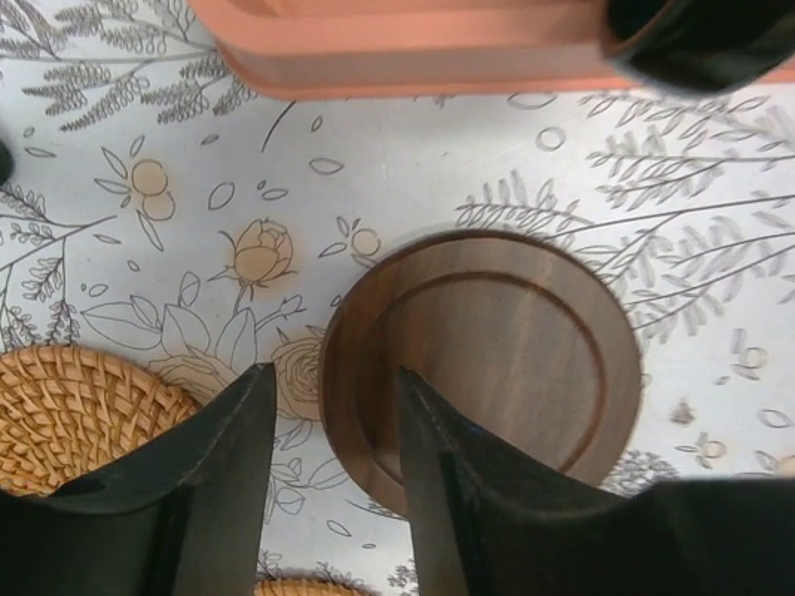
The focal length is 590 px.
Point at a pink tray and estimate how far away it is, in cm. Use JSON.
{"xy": [311, 23], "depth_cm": 11.5}
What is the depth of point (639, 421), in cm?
16.6
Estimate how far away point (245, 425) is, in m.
0.105
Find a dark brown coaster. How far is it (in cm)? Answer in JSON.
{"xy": [495, 315], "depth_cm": 15.7}
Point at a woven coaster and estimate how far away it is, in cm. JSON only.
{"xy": [43, 415], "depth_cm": 18.2}
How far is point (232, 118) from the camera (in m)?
0.158
